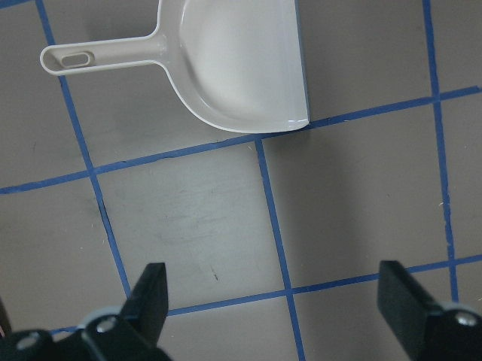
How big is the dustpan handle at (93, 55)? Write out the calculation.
Actual size ~ 13.0 cm
Opposite edges: (41, 62), (165, 47)
Apparent size = sqrt((165 - 41)**2 + (62 - 47)**2) = 125 px
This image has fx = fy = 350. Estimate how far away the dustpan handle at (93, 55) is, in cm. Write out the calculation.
Depth = focal length * actual size / apparent size = 350 * 13.0 / 125 = 36.4 cm
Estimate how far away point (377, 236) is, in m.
0.499
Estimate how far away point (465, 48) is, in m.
0.446
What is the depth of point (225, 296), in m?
0.526
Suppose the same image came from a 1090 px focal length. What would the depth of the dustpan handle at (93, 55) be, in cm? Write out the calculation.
Depth = focal length * actual size / apparent size = 1090 * 13.0 / 125 = 113.4 cm
